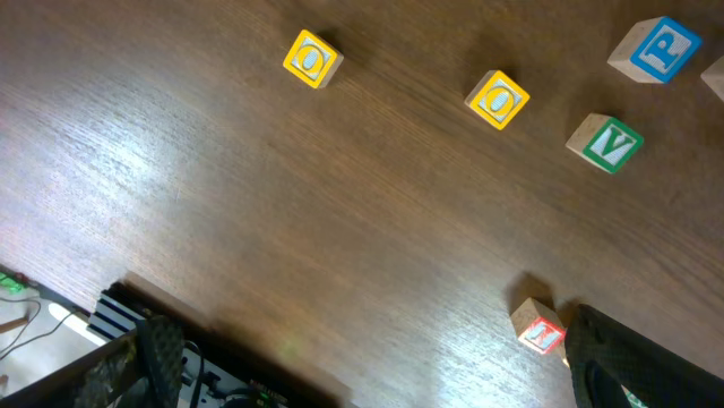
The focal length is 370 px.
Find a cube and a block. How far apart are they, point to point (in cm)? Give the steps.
Cube: at (312, 60), depth ≈ 26.3 cm
Block: at (496, 100), depth ≈ 25.5 cm
Difference across the image ≈ 13.2 cm
Depth difference = 26.3 - 25.5 = 0.8 cm
Straight-line distance = sqrt(difference across the image^2 + depth difference^2) = sqrt(13.2^2 + 0.8^2) = 13.2 cm
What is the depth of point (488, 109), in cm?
25.8
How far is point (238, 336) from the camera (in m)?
0.397
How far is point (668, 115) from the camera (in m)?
0.272
